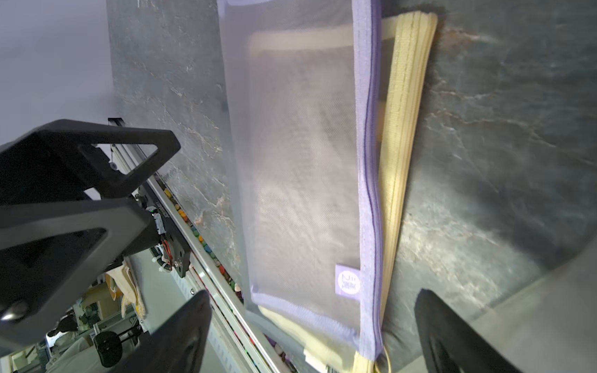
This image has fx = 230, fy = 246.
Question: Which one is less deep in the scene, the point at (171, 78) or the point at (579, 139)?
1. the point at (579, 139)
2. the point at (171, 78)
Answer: 1

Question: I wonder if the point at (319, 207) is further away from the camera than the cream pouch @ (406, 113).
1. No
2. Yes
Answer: 2

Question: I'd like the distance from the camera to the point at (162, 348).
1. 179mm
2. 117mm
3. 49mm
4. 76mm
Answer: 4

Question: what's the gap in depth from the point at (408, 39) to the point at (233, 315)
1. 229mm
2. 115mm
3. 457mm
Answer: 1

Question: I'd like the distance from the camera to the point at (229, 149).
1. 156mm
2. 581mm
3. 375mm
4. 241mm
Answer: 4

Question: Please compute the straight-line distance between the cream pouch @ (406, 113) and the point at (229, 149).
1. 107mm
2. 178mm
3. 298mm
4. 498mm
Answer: 2

